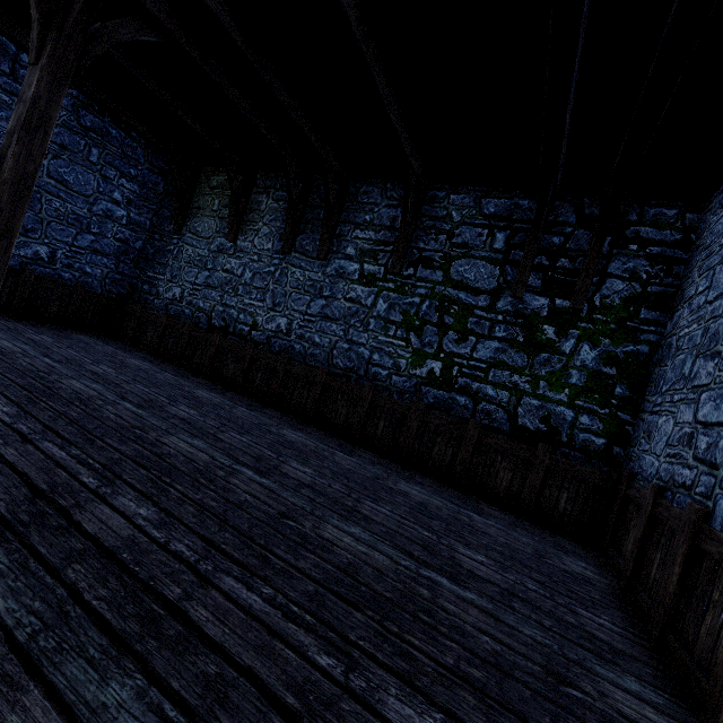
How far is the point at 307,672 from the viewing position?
158cm

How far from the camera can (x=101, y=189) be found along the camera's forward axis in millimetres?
8672

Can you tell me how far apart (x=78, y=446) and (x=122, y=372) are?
352 centimetres

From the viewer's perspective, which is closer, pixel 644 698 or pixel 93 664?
pixel 93 664

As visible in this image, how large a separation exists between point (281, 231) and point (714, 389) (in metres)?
7.75

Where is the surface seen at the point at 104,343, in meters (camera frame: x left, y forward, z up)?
(5.79, 8.14, 0.39)

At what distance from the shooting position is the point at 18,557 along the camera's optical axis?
1.69 metres

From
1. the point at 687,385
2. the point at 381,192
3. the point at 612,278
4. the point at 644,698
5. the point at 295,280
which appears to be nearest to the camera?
the point at 644,698

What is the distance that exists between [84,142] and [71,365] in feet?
19.7

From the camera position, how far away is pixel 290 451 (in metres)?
4.70

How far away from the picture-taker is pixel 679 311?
4824 millimetres

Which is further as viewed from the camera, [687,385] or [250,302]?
[250,302]

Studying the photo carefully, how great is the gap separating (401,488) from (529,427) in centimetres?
241

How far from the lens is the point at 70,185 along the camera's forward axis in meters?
8.15

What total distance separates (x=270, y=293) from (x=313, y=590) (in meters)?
6.86

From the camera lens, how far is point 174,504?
2564 mm

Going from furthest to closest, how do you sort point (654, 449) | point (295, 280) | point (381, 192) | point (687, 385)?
point (295, 280)
point (381, 192)
point (654, 449)
point (687, 385)

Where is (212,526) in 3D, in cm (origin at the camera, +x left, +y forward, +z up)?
(100, 244, -112)

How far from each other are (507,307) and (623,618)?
14.1 feet

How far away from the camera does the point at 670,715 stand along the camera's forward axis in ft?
6.82

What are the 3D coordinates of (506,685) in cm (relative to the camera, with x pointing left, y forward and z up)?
(-76, 189, -169)

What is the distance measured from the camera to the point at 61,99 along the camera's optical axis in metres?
4.07

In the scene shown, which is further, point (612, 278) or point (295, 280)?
point (295, 280)
